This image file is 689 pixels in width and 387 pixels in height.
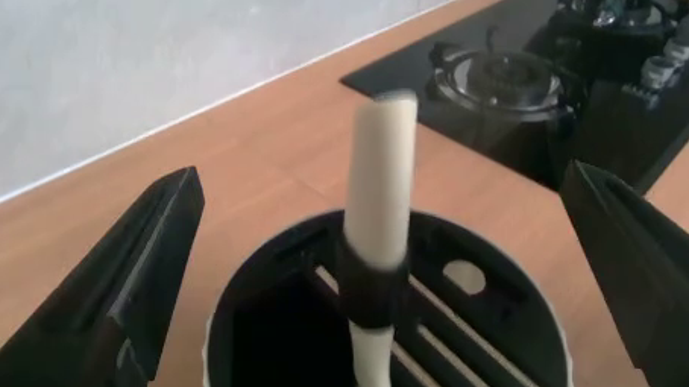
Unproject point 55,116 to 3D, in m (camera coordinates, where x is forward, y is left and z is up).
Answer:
(0.584, 0.340, 0.091)

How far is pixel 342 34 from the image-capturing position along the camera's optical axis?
84.5cm

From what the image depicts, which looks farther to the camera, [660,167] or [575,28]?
[575,28]

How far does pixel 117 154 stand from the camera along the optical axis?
0.632m

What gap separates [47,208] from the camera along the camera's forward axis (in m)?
0.550

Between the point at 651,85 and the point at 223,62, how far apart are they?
601 mm

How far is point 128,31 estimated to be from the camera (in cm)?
59.8

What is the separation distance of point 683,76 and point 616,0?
0.153 meters

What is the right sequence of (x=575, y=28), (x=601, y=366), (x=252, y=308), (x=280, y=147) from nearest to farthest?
(x=252, y=308)
(x=601, y=366)
(x=280, y=147)
(x=575, y=28)

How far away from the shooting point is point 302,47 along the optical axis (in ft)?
2.658

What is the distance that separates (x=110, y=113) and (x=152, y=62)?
0.084 metres

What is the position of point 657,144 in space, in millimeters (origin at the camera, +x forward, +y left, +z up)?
(580, -370, 57)

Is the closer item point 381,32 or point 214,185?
point 214,185

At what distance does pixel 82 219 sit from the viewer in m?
0.537

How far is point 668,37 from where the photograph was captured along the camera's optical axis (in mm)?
772

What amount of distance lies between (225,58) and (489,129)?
0.391 m

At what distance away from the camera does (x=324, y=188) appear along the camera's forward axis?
1.876 ft
